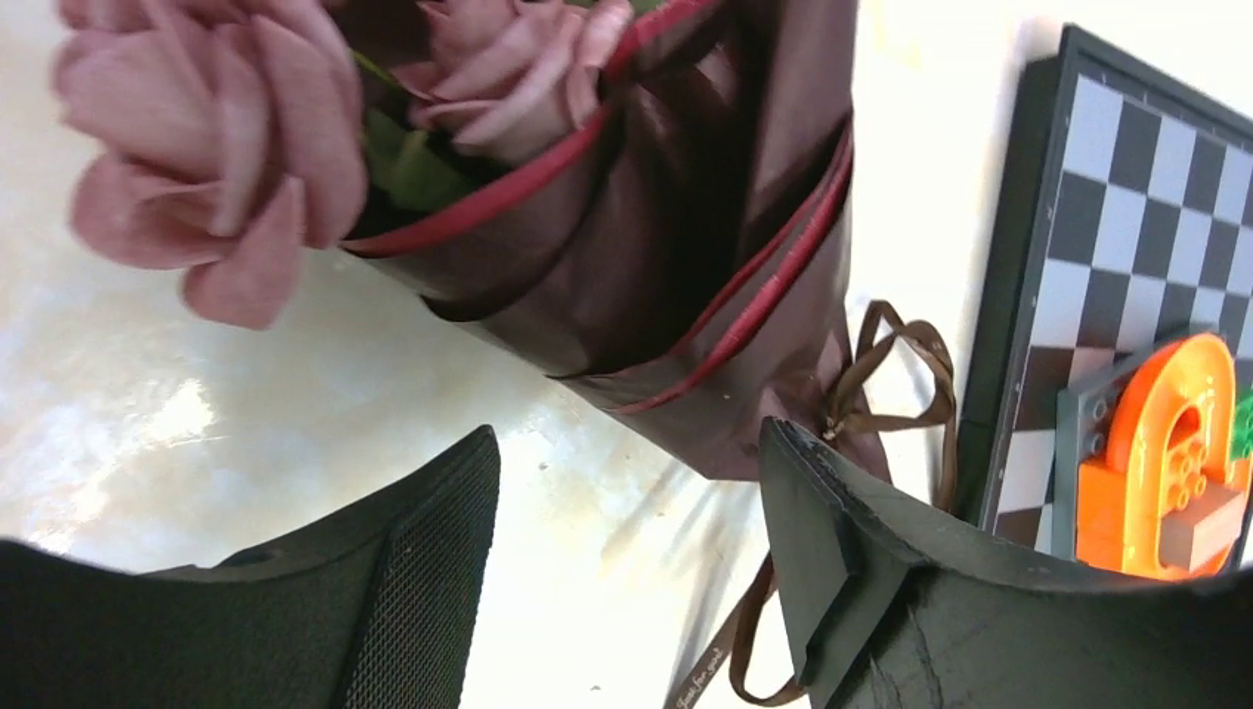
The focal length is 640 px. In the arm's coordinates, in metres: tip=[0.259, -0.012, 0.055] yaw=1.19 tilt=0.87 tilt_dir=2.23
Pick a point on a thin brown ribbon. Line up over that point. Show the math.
Thin brown ribbon: at (915, 333)
Going straight down, the gripper lands at: (563, 403)
Gap right in the picture ≈ 0.144 m
Gap up in the picture ≈ 0.012 m
Picture right, in the arm's axes = (cos(yaw), sin(yaw)) = (cos(1.19), sin(1.19)) = (0.372, 0.928)
Picture up, in the arm's axes = (-sin(yaw), cos(yaw)) = (-0.928, 0.372)
Move = gap right × picture right + gap up × picture up = 0.144 × (0.372, 0.928) + 0.012 × (-0.928, 0.372) = (0.042, 0.138) m
New position = tip + move = (0.259, -0.012) + (0.042, 0.138) = (0.301, 0.126) m
Length of the move = √(0.042² + 0.138²) = 0.144 m
Lined up already (within 0.02 m)? 0.144 ≥ 0.02, so no
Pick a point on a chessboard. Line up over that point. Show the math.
Chessboard: at (1120, 259)
Going straight down, the gripper lands at: (563, 403)
Gap right in the picture ≈ 0.261 m
Gap up in the picture ≈ 0.041 m
Picture right, in the arm's axes = (cos(yaw), sin(yaw)) = (cos(1.19), sin(1.19)) = (0.372, 0.928)
Picture up, in the arm's axes = (-sin(yaw), cos(yaw)) = (-0.928, 0.372)
Move = gap right × picture right + gap up × picture up = 0.261 × (0.372, 0.928) + 0.041 × (-0.928, 0.372) = (0.059, 0.257) m
New position = tip + move = (0.259, -0.012) + (0.059, 0.257) = (0.318, 0.245) m
Length of the move = √(0.059² + 0.257²) = 0.264 m
Lined up already (within 0.02 m)? 0.264 ≥ 0.02, so no
